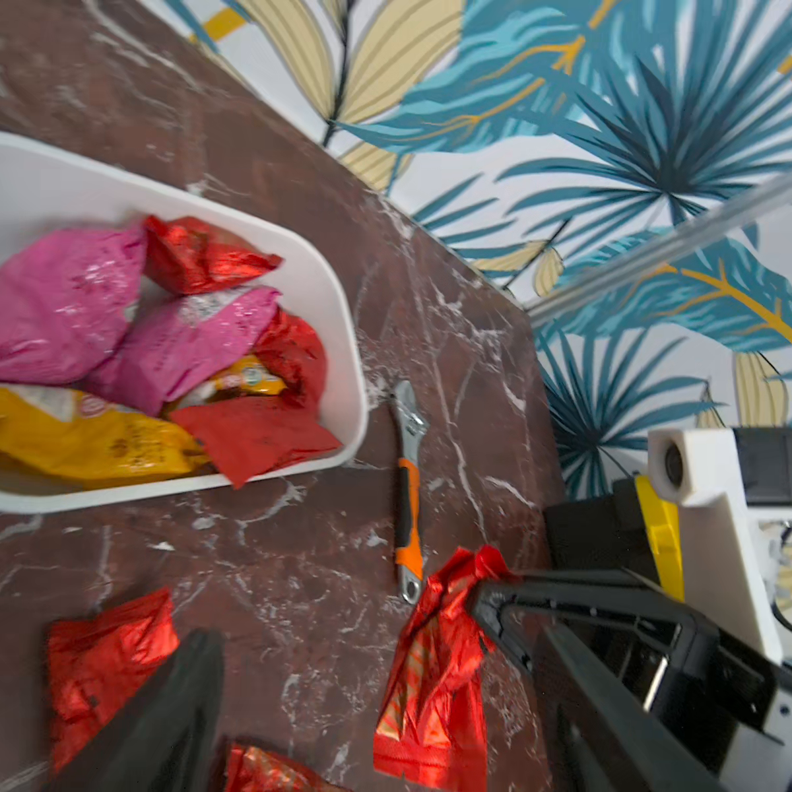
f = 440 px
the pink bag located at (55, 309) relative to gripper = 0.16 metres to the left, then 0.02 metres up, then 0.15 metres forward
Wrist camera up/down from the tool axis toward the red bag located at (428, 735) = Down
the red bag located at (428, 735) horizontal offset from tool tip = 0.02 metres to the right
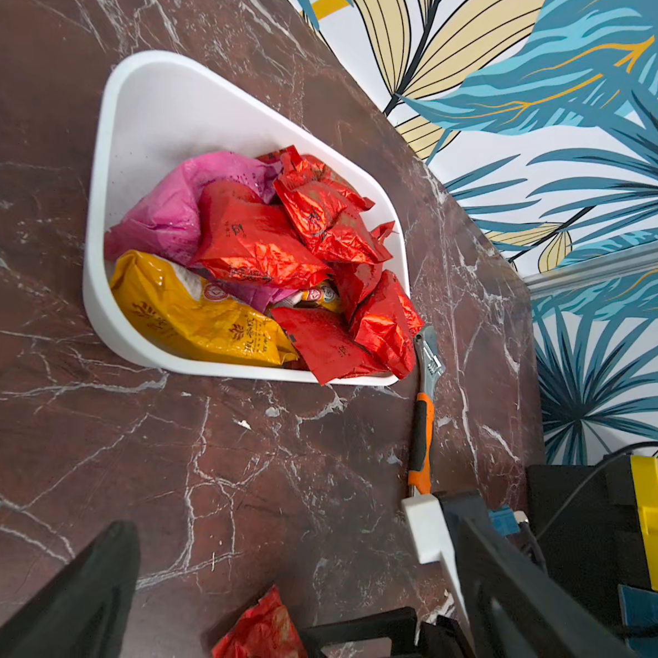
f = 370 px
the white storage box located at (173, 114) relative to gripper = 0.07 metres to the left, then 0.09 metres up, then 0.19 metres forward
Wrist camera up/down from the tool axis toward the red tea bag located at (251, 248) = Up
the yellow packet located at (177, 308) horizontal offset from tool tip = 0.06 metres to the left
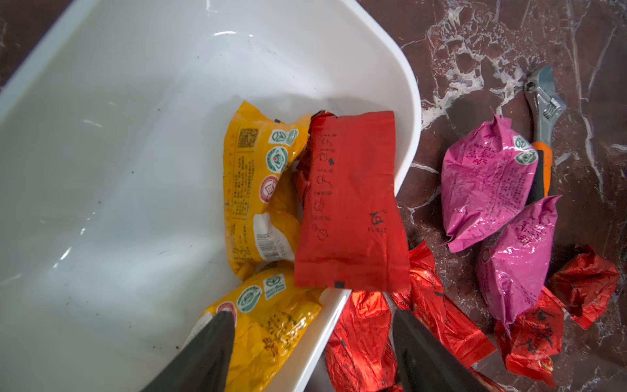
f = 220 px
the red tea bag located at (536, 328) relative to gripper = 0.22 metres to the right, then 0.12 metres down, then 0.08 metres forward
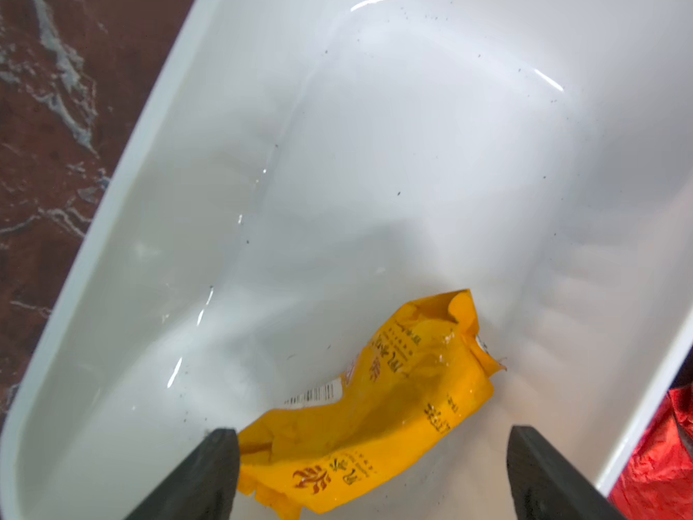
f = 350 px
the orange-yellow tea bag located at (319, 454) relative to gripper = 0.02 metres to the left, then 0.03 metres down, then 0.02 metres forward
